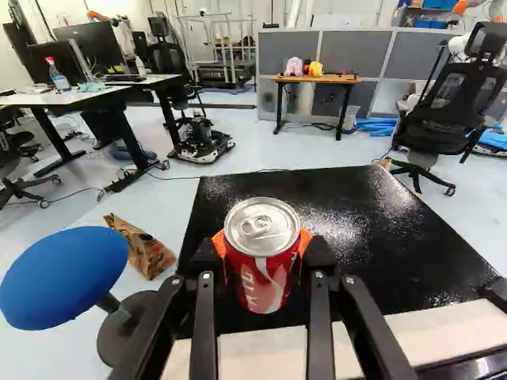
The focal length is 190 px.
the red drink can near (x=261, y=229) width across ... 0.053m.
d(the brown bag near (x=150, y=256), the red drink can near (x=261, y=229)) ... 1.076m.
the brown bag near (x=150, y=256) depth ... 0.999m.
